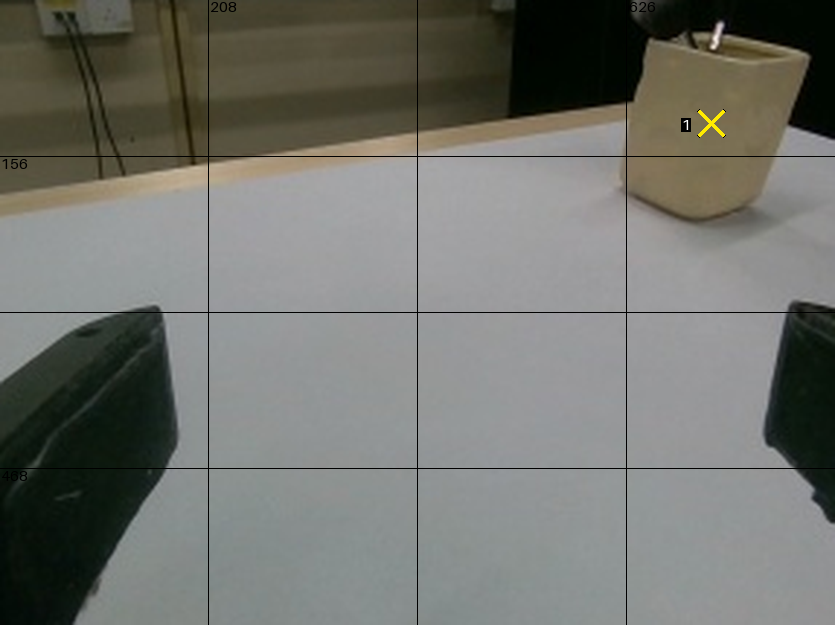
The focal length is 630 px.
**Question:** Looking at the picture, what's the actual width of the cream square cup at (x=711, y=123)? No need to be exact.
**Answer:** 4 inches or so.

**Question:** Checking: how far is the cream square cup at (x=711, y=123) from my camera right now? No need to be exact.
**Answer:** About 16 inches from the camera.

